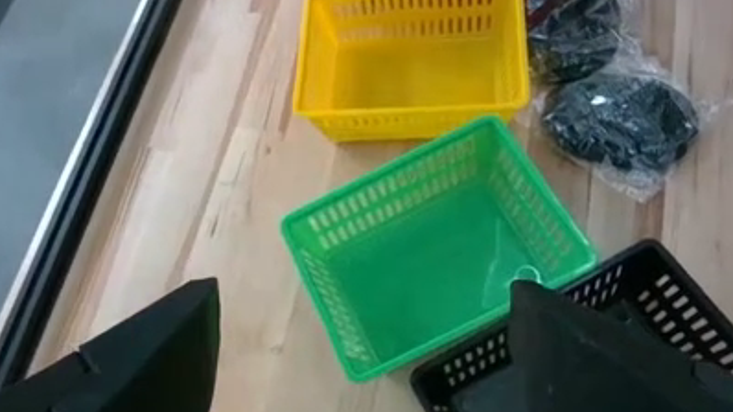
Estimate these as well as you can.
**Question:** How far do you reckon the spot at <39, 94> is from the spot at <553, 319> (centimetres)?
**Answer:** My estimate is 185.1 cm.

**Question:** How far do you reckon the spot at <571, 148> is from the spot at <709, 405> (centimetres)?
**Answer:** My estimate is 36.7 cm.

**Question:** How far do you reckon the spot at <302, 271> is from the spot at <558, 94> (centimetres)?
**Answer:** My estimate is 22.5 cm.

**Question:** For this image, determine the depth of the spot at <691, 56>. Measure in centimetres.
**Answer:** I'd say 43.9 cm.

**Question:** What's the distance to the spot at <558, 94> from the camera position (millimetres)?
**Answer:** That's 436 mm.

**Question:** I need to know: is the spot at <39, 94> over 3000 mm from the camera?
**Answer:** No

